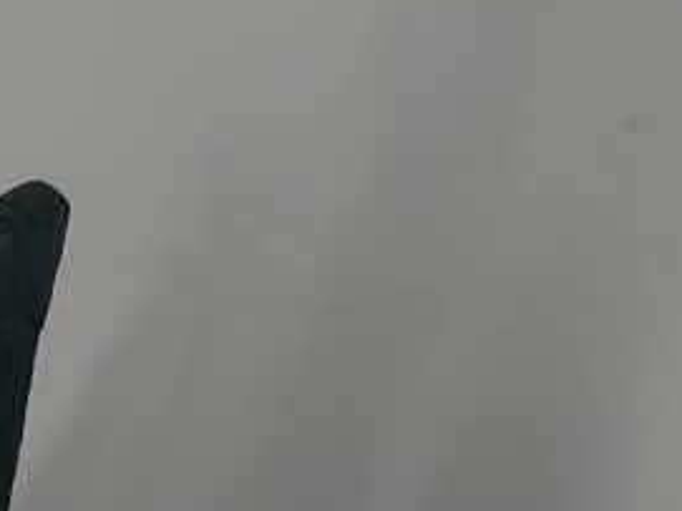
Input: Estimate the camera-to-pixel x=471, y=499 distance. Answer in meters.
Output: 0.186 m
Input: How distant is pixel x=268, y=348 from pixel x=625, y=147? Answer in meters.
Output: 0.103 m
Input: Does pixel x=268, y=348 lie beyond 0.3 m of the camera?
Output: no
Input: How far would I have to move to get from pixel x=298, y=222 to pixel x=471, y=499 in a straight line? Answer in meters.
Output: 0.076 m
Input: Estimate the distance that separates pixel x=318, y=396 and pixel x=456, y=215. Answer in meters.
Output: 0.057 m
